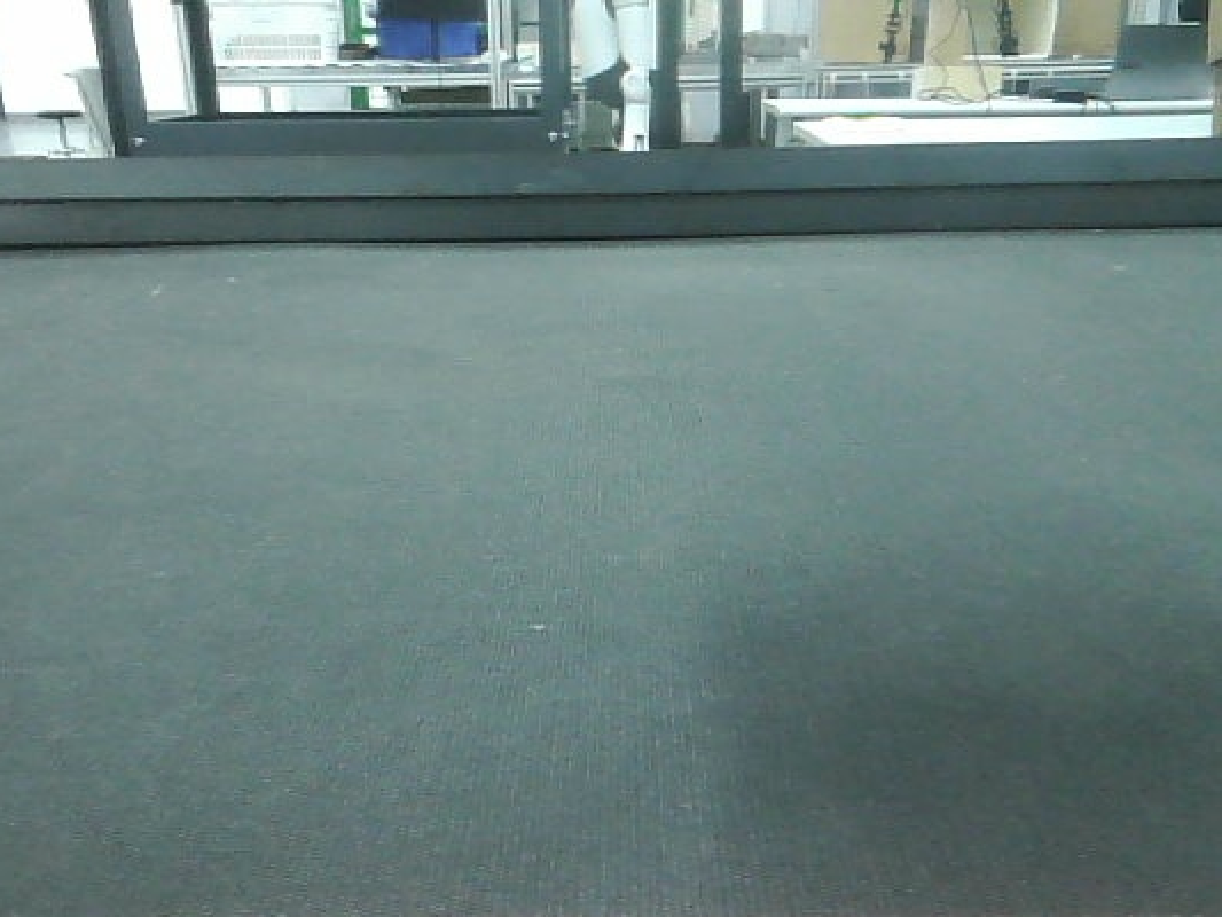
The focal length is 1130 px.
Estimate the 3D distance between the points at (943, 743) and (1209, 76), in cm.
122.3
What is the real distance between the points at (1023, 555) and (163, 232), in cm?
95.3
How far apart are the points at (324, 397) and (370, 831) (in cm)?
40.2
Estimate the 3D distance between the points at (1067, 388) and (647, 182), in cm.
54.1
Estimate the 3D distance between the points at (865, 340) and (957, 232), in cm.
39.4
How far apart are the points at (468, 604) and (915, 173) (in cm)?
80.3
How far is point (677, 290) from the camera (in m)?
0.872
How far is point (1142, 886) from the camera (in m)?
0.261
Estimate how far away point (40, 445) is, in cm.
57.3
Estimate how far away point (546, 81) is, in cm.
182.1
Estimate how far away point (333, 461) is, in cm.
54.6
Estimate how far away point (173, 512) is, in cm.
49.7
